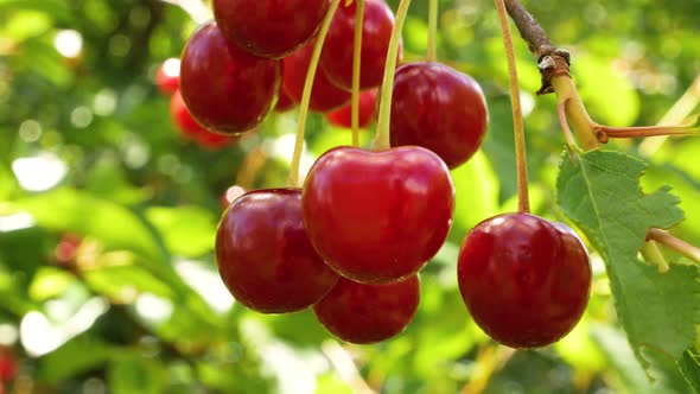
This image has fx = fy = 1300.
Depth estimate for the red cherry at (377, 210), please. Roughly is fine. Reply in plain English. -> Along the camera's viewing axis, the red cherry at (377, 210) is 21 cm out.
